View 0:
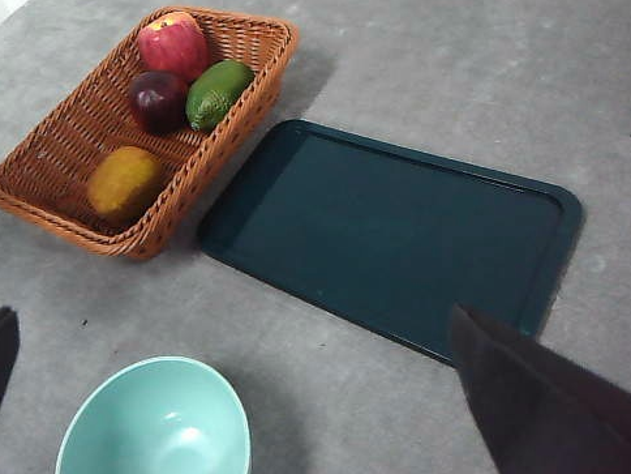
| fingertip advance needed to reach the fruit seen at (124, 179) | 36.3 centimeters |
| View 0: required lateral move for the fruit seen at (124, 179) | left |
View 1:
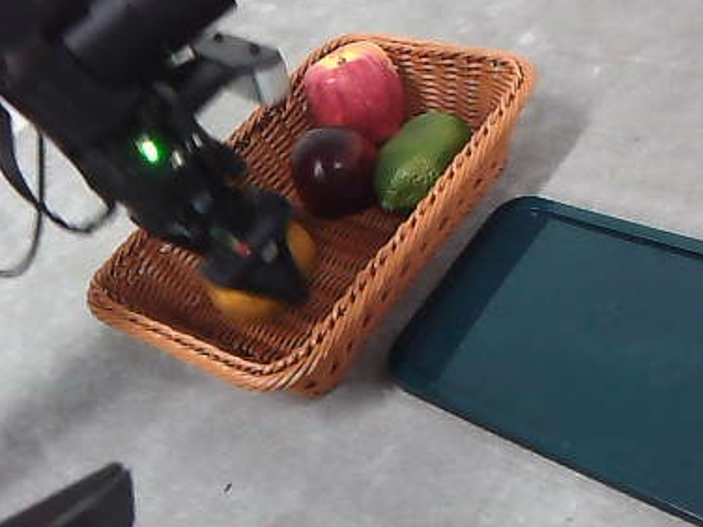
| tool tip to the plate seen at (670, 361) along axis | 30.4 centimeters |
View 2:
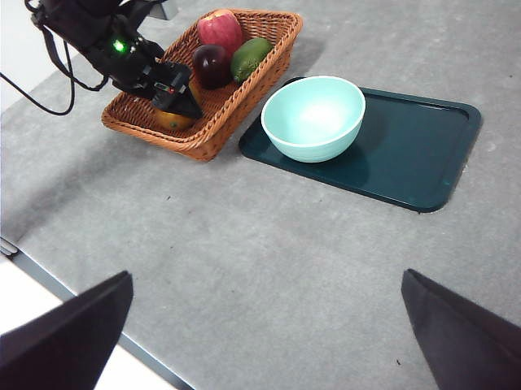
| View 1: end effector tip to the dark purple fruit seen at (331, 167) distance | 44.2 centimeters |
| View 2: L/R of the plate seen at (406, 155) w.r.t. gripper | right |
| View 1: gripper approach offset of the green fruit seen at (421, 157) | 42.3 centimeters |
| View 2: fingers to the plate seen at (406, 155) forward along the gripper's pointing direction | 30.2 centimeters |
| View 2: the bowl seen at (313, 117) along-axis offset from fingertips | 37.1 centimeters |
